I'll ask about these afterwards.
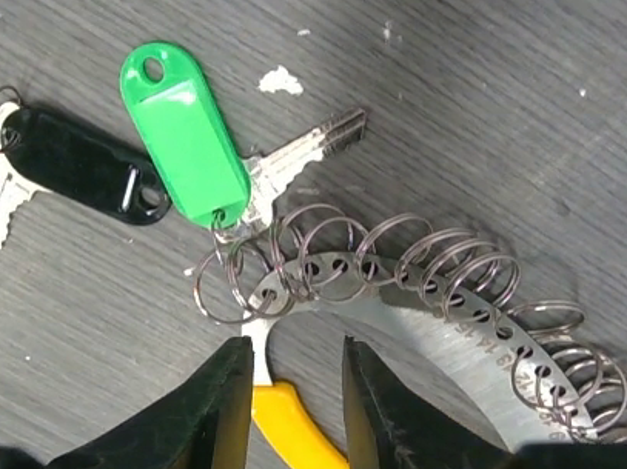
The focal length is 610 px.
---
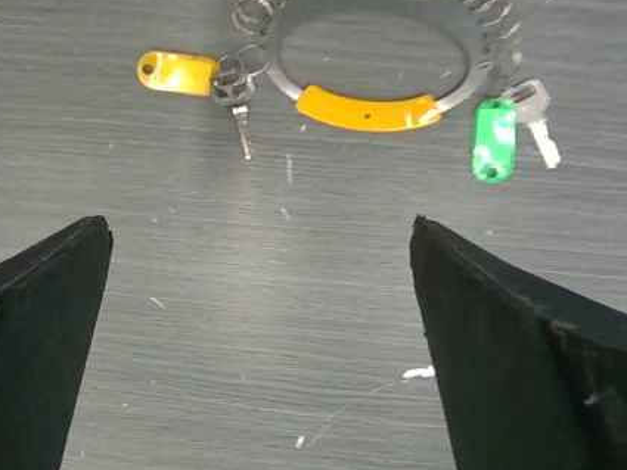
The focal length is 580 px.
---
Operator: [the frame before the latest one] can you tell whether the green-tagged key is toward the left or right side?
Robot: left
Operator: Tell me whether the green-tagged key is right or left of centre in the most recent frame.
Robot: right
